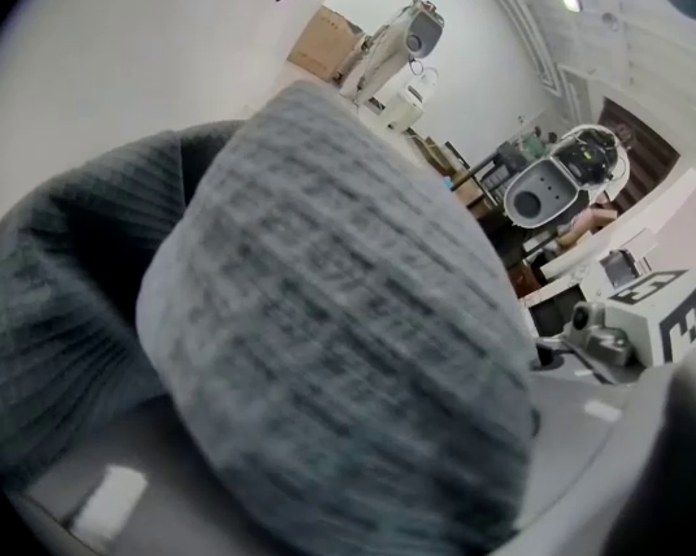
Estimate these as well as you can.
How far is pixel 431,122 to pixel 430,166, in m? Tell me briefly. Looks like 1.16 m.
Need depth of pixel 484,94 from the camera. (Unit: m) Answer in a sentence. It's roughly 1.77 m from the lens.
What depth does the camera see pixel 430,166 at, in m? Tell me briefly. About 1.97 m.
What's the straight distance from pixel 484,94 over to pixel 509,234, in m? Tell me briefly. Roughly 2.85 m.
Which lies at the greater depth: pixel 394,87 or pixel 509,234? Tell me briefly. pixel 394,87
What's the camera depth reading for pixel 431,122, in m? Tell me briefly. Estimated at 2.30 m.
